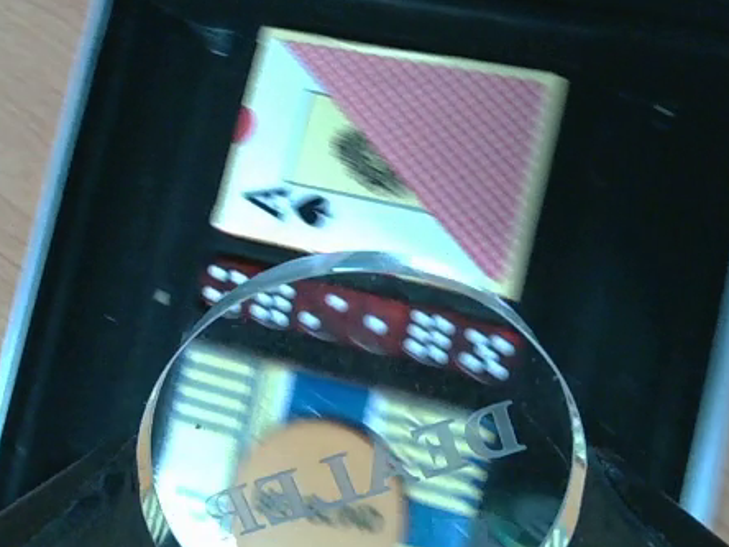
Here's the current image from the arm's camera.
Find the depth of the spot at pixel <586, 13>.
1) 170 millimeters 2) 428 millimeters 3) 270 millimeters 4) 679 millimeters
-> 1
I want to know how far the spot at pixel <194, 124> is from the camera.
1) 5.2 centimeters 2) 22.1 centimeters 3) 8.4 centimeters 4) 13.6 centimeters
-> 2
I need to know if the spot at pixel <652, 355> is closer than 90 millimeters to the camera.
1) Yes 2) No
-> 2
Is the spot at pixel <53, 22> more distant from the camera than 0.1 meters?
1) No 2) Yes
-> 2
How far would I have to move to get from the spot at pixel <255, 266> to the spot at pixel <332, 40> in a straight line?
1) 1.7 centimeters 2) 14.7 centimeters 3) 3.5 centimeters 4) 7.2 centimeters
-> 4
